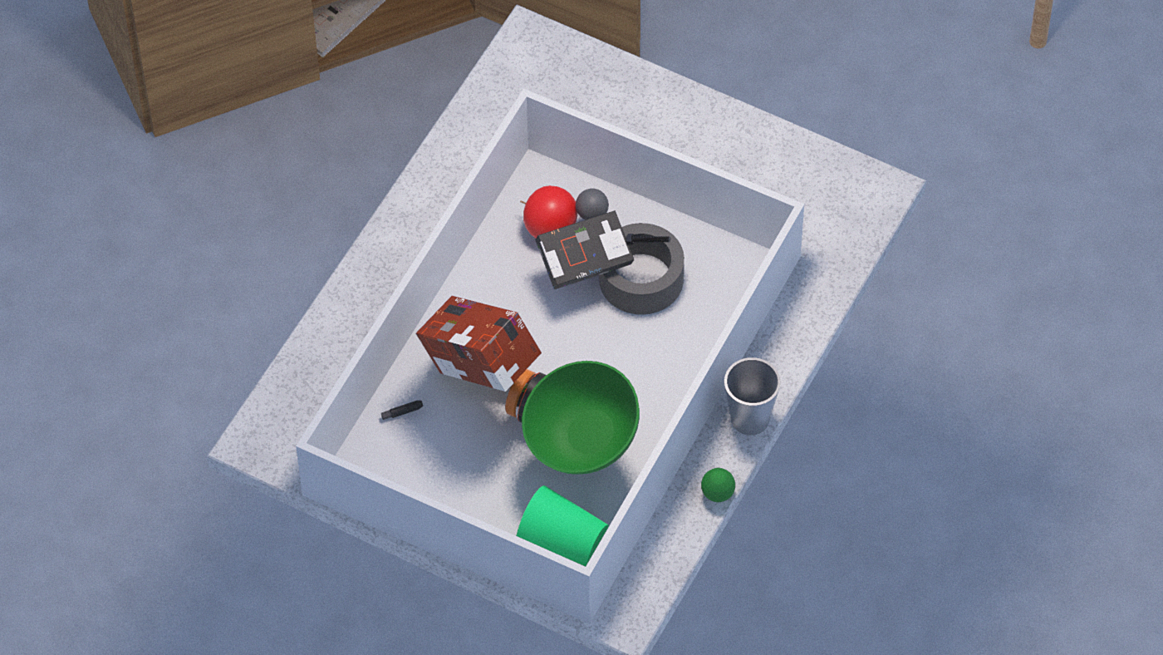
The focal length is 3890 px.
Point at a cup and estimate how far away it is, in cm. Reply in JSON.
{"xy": [561, 526], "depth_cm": 471.1}
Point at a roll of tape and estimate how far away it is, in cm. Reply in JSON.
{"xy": [652, 291], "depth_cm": 492.8}
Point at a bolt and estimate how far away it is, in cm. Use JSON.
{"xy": [645, 238], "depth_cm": 492.3}
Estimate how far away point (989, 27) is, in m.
6.267
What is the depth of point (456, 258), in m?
5.002
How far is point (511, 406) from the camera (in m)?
4.842
